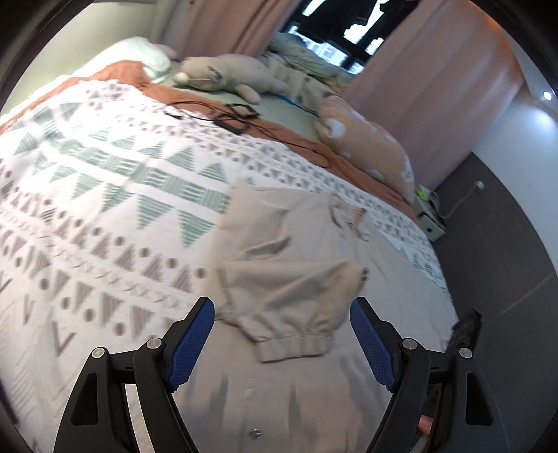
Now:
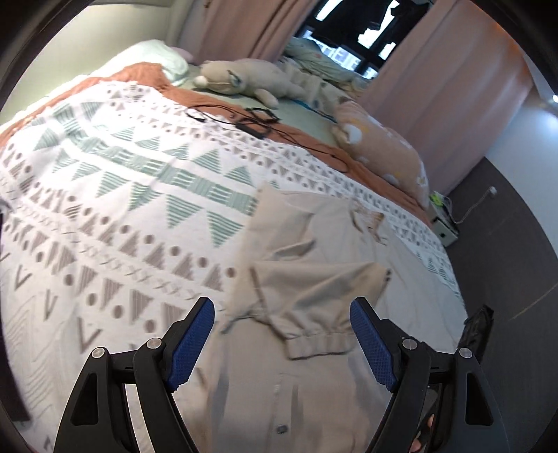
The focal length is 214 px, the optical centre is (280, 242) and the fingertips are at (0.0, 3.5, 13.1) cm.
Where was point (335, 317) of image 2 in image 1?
[308, 318]
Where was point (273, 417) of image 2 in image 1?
[245, 421]
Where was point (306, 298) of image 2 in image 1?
[277, 299]
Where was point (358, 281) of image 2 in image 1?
[332, 281]
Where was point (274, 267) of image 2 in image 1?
[242, 267]
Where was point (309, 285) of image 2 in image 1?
[279, 285]
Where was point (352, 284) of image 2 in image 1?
[326, 284]
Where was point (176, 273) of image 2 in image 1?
[146, 274]
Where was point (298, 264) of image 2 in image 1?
[269, 263]
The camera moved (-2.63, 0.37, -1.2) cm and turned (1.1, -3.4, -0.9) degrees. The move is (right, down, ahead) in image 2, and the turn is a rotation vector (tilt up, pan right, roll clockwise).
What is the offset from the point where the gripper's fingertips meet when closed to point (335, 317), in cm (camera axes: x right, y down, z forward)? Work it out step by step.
Match in image 1: (308, 318)
Lens distortion: too large to triangulate
Depth by eye ≈ 32.9 cm
Right of the camera ≈ 9.0 cm
Down from the camera ≈ 12.3 cm
From the fingertips = (right, down, depth) − fingertips = (9.0, 12.3, 32.9) − (0.0, 3.5, 13.1) = (9.0, 8.8, 19.8) cm
Is that point where the fingertips would close? no
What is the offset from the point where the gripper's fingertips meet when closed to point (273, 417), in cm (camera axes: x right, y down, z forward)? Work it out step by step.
Match in image 1: (245, 421)
Lens distortion: too large to triangulate
Depth by eye ≈ 20.0 cm
Right of the camera ≈ -0.8 cm
Down from the camera ≈ 21.7 cm
From the fingertips = (right, down, depth) − fingertips = (-0.8, 21.7, 20.0) − (0.0, 3.5, 13.1) = (-0.8, 18.2, 6.9) cm
Is that point where the fingertips would close? no
